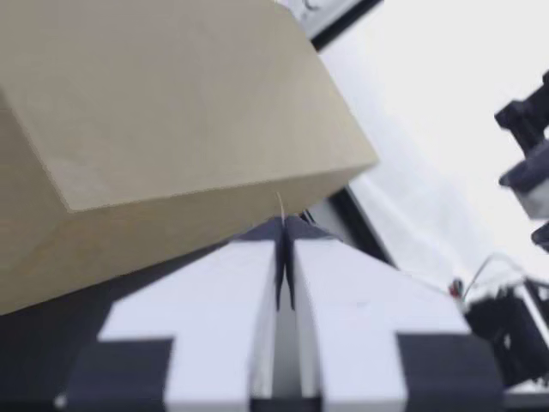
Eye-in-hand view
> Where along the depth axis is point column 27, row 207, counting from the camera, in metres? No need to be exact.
The depth is 0.20 metres.
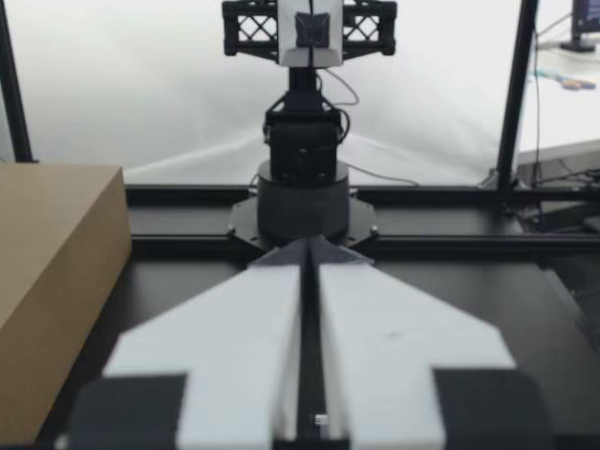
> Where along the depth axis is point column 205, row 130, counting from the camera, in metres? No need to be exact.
The depth is 1.07 metres.
